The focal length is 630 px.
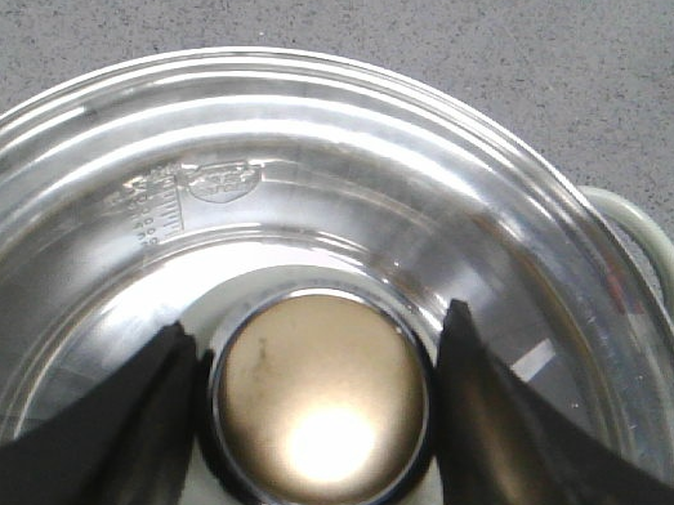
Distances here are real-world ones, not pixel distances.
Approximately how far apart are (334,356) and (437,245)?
0.13 metres

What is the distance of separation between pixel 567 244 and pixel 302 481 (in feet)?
0.46

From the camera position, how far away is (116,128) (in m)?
0.20

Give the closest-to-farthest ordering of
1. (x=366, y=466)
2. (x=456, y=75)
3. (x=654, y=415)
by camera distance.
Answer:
(x=366, y=466) → (x=654, y=415) → (x=456, y=75)

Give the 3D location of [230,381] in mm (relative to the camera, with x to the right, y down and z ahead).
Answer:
(-18, 22, 108)

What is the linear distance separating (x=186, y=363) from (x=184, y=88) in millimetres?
122

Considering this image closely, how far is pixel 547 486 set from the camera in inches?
3.07

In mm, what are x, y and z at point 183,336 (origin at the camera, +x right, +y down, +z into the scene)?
(-26, 14, 109)

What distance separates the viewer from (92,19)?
0.38 metres

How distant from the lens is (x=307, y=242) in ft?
0.83

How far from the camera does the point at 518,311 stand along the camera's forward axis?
22.4 cm

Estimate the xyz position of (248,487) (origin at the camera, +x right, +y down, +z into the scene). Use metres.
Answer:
(-0.014, 0.038, 0.104)

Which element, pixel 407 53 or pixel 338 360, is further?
pixel 407 53

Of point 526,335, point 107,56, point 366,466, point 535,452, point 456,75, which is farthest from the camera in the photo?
point 456,75

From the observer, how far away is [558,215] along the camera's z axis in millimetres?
209

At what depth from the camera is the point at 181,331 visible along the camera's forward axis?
0.11 metres

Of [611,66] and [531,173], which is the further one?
[611,66]

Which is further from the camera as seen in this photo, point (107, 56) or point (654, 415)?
point (107, 56)

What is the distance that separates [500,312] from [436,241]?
3.4 centimetres

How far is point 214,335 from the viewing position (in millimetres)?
112

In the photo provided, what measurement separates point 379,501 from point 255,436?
2.3 centimetres

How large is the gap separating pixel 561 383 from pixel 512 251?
0.152 ft

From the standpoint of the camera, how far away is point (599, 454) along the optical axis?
8.1cm
